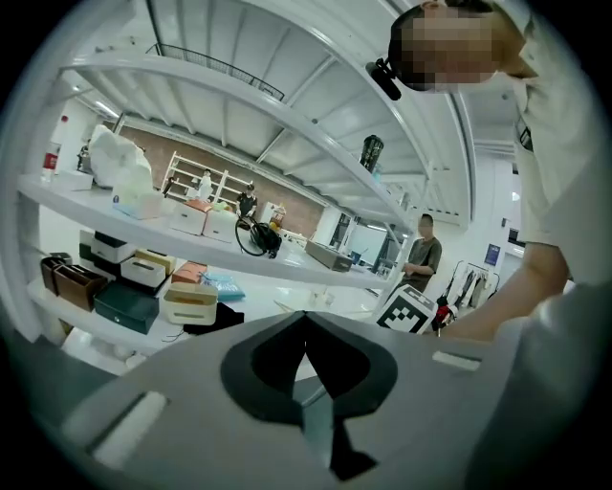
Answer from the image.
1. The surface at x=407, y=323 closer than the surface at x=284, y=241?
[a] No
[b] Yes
[b] Yes
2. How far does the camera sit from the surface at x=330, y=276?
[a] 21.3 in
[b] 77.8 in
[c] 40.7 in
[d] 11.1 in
[a] 21.3 in
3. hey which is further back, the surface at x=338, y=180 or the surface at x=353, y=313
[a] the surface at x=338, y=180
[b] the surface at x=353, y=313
[b] the surface at x=353, y=313
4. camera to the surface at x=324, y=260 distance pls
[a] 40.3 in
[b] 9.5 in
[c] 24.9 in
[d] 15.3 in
[c] 24.9 in
